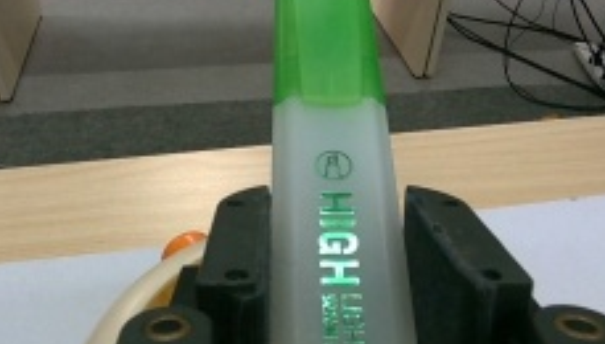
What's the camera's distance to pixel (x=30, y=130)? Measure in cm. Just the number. 143.9
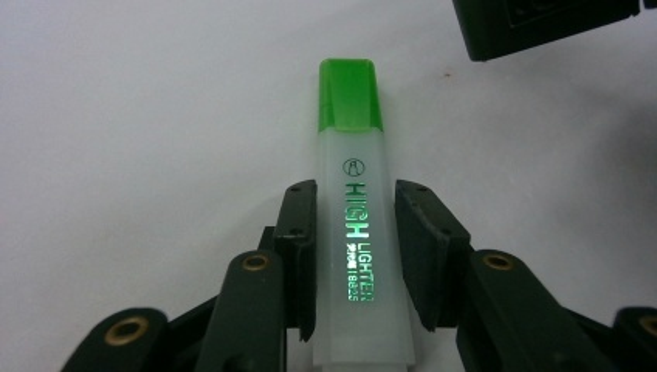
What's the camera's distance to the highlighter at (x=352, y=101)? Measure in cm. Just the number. 12.2
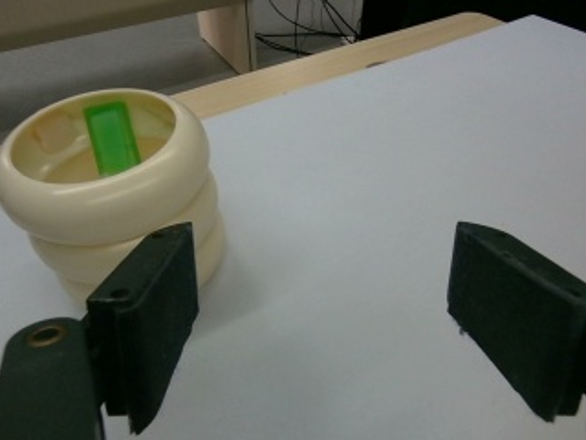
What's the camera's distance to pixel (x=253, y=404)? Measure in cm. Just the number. 20.1
